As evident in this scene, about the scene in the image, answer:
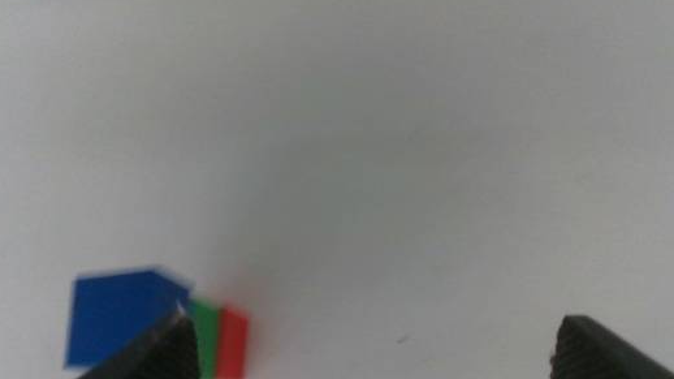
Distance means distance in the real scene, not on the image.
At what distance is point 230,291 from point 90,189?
166mm

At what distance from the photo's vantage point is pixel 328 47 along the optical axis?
0.571 m

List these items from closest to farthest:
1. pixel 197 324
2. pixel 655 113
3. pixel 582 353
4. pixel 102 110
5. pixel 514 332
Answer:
pixel 582 353
pixel 197 324
pixel 514 332
pixel 655 113
pixel 102 110

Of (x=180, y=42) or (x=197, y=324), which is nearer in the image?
(x=197, y=324)

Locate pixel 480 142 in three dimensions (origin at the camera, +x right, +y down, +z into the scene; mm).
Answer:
(125, -41, 511)

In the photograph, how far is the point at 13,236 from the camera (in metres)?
0.532

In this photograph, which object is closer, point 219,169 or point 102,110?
point 219,169

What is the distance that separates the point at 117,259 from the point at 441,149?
296mm

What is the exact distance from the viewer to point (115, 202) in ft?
1.733

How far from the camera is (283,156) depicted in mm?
532

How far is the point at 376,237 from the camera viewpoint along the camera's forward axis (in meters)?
0.493

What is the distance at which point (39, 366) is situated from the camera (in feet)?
1.589

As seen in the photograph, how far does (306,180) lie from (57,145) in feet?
0.792

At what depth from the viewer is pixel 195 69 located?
1.896ft

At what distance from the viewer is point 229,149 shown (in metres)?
0.539

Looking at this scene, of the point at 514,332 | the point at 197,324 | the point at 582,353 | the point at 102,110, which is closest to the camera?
the point at 582,353

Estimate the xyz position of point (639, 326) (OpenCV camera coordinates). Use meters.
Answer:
(0.221, 0.100, 0.429)

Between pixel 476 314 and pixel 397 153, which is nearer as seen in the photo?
pixel 476 314

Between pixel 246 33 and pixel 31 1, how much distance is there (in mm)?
242

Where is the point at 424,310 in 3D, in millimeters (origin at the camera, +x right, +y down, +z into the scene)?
(69, 95, 461)

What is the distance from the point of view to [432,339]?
17.73 inches

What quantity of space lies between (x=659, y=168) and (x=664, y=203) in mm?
31

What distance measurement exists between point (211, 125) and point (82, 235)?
0.149 meters
